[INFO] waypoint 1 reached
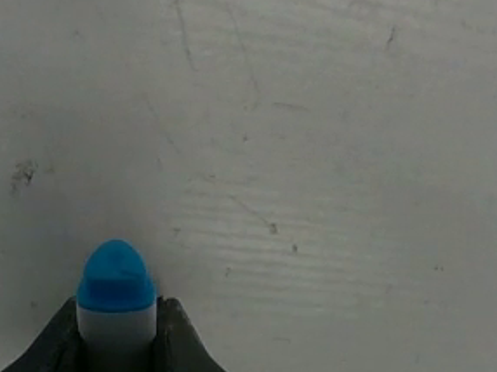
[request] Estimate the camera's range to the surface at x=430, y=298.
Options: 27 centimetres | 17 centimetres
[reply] 17 centimetres
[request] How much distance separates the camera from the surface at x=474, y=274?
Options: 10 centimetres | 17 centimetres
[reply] 17 centimetres
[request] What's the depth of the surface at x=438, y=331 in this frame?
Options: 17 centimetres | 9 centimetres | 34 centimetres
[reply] 17 centimetres
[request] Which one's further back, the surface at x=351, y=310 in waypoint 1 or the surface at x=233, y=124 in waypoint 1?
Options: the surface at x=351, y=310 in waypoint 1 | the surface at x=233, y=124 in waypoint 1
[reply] the surface at x=351, y=310 in waypoint 1
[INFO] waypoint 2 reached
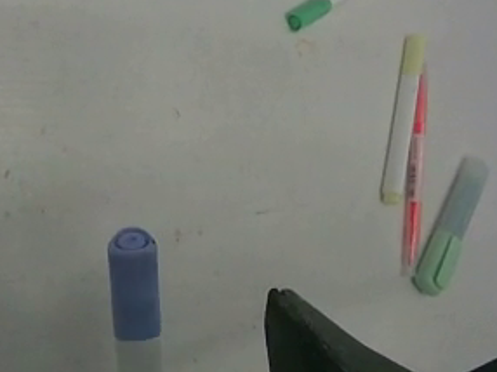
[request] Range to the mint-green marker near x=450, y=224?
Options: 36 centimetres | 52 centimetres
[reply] 52 centimetres
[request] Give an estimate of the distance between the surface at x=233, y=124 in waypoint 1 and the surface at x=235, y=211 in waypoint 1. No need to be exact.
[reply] 2 centimetres
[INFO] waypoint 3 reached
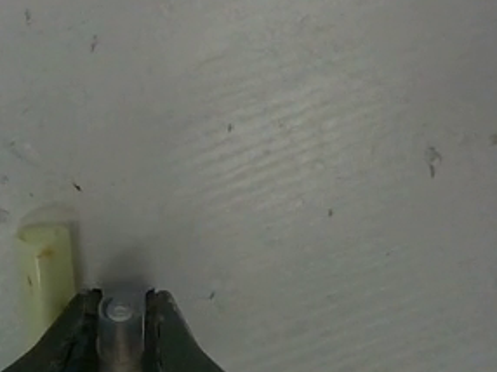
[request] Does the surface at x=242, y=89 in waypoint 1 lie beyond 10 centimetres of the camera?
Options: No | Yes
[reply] Yes
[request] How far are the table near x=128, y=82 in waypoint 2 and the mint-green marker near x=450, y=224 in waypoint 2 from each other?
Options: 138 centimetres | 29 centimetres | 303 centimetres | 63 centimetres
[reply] 29 centimetres
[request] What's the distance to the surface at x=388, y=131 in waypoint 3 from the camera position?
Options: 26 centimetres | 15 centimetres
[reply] 15 centimetres
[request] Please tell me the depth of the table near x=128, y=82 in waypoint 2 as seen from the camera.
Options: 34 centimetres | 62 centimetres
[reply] 34 centimetres
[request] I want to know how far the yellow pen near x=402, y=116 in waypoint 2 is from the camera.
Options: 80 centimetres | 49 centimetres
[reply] 49 centimetres
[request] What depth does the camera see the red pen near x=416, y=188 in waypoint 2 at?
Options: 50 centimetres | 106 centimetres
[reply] 50 centimetres
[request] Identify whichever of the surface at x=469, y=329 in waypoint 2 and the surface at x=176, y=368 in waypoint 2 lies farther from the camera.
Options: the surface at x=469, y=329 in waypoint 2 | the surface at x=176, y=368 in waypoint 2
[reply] the surface at x=469, y=329 in waypoint 2
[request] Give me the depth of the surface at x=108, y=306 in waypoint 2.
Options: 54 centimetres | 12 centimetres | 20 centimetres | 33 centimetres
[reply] 33 centimetres
